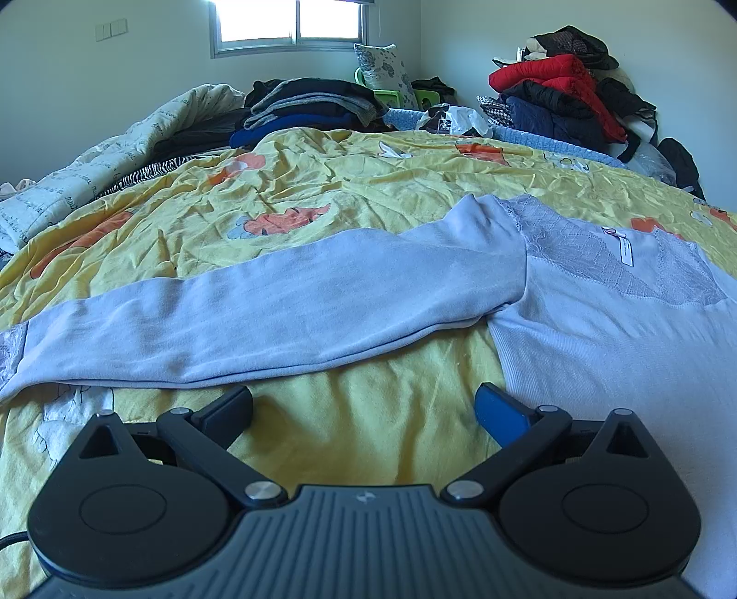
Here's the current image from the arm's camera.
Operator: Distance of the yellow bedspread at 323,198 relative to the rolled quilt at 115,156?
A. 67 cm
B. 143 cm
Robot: A
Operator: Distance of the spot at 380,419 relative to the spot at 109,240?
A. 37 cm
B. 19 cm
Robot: A
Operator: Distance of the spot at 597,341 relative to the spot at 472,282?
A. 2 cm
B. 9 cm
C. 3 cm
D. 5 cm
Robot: B
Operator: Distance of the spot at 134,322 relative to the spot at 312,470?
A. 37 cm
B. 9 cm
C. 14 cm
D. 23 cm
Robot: C
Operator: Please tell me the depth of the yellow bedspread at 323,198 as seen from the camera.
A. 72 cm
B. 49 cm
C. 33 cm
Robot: C
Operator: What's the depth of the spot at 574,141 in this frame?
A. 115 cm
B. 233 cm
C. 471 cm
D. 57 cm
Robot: A
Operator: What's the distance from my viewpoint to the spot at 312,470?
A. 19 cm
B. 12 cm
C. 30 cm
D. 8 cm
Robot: B
